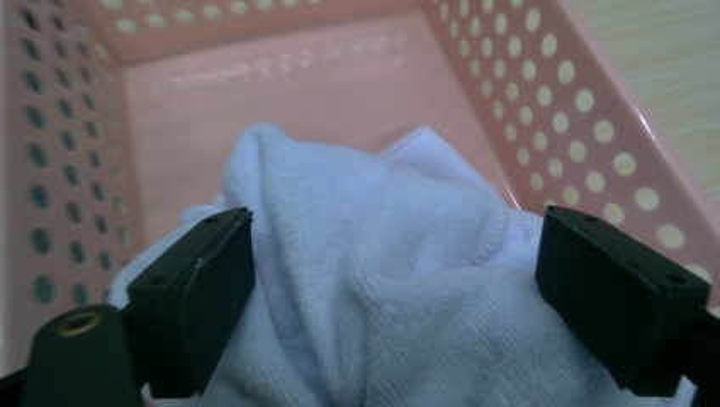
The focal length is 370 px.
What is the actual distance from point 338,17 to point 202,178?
0.452 ft

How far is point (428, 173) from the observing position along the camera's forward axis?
0.191m

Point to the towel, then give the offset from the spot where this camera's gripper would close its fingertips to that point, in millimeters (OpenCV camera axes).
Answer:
(382,246), offset (-3, 5, -3)

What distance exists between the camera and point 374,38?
246 mm

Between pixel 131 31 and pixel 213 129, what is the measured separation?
0.070 meters

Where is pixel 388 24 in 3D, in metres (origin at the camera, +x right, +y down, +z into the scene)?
(0.019, -0.123, 0.251)

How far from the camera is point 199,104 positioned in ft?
0.709

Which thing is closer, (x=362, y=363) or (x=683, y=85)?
(x=362, y=363)

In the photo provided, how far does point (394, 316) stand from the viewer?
0.294ft

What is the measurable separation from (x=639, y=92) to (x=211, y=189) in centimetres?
28.7

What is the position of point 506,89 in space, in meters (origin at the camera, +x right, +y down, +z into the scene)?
(0.079, -0.062, 0.199)

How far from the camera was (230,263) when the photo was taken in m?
0.085

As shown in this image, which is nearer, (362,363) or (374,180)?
(362,363)

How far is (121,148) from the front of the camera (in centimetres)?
18.3

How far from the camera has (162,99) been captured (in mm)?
215

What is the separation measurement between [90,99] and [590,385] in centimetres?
21.1

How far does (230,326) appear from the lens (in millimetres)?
84

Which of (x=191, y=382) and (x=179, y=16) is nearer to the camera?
(x=191, y=382)

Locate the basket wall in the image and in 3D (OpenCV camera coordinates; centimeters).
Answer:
(586,128), at (9.7, -3.3, 15.7)
